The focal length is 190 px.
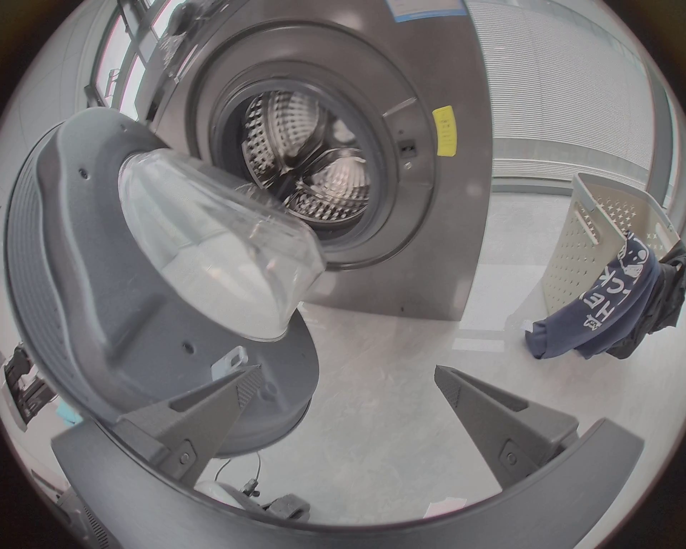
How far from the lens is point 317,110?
1.297 feet

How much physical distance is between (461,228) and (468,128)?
13.9cm

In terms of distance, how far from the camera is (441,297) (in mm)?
397

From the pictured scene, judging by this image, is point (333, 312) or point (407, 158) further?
point (333, 312)

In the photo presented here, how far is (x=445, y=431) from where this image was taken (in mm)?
317

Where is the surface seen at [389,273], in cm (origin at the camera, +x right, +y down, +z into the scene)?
(9.8, -0.3, 38.7)

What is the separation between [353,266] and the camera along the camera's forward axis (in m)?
0.410

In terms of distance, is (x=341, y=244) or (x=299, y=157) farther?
(x=299, y=157)

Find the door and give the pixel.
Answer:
(78, 286)

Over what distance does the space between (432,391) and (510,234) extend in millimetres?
646

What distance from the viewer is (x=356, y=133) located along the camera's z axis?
7.53 inches

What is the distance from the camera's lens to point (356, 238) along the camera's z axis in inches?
13.18

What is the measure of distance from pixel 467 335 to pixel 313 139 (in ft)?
2.332

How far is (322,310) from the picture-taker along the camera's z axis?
2.246ft

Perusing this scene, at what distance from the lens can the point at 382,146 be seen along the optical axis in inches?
7.75

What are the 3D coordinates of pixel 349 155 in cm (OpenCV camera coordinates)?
(1.7, -34.5, 48.6)

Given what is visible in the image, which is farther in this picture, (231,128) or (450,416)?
(450,416)

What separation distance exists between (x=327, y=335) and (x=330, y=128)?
63.1 centimetres
